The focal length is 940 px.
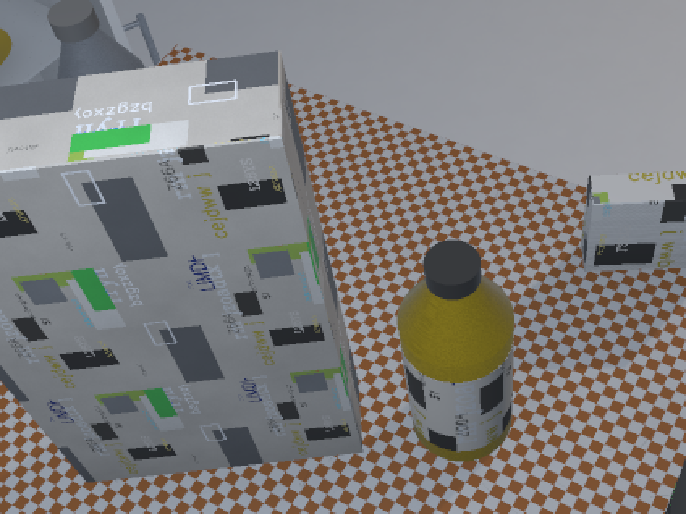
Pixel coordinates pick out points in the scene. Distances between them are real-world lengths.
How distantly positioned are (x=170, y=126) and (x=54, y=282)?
0.358ft

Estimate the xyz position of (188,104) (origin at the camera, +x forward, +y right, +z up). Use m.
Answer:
(0.408, -0.066, 0.065)

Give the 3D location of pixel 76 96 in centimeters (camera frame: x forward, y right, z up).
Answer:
(42.0, -11.6, 7.0)

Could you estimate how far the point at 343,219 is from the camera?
2.434 feet

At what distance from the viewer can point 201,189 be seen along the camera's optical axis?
1.348 feet

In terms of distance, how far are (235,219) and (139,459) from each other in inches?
9.70

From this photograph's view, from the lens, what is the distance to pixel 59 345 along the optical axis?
19.64 inches

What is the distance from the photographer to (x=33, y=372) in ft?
1.70

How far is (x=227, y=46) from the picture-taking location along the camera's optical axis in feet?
7.69

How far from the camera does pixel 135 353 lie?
508 millimetres

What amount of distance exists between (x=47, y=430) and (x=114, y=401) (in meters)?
0.06

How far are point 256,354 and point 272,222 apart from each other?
0.11 metres

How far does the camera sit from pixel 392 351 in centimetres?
66.1

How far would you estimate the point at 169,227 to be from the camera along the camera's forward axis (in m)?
0.43

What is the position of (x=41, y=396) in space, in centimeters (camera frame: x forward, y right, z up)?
(53.9, -17.1, -8.0)

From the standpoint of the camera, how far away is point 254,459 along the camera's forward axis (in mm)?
615
